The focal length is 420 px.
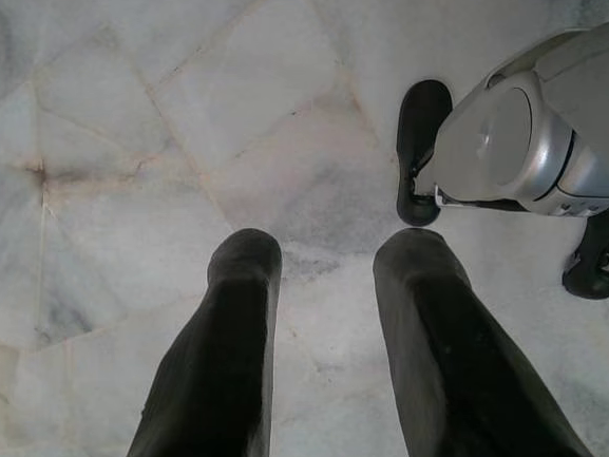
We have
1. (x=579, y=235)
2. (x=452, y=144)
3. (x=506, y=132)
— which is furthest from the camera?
(x=579, y=235)

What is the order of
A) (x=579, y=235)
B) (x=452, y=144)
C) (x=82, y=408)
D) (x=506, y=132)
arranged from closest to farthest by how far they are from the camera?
(x=506, y=132) < (x=452, y=144) < (x=579, y=235) < (x=82, y=408)

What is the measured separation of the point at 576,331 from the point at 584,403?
0.384 ft

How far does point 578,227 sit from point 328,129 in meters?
0.36

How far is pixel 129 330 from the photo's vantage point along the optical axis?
0.65 meters

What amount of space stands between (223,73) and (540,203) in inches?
17.82

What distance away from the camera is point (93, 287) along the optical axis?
648 mm

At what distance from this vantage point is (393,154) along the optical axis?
22.28 inches

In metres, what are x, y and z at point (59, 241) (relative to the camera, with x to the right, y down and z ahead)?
(-0.378, 0.020, 0.636)

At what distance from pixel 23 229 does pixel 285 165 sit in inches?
16.77

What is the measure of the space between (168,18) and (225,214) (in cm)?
27.0

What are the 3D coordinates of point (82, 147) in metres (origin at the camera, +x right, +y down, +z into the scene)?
(-0.319, -0.117, 0.596)

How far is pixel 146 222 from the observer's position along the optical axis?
2.004ft

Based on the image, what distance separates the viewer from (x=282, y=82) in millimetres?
559

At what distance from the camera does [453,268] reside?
0.09 metres

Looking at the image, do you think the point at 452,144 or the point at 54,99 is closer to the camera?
the point at 452,144

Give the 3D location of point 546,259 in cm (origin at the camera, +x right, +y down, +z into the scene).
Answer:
(32.9, 4.2, 57.6)

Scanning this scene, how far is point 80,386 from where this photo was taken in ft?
2.25

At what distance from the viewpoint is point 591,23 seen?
51.5 cm

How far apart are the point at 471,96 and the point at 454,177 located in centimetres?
5.5

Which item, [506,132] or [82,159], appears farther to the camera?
[82,159]

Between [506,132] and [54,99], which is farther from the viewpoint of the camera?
[54,99]

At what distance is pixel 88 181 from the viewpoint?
0.61m
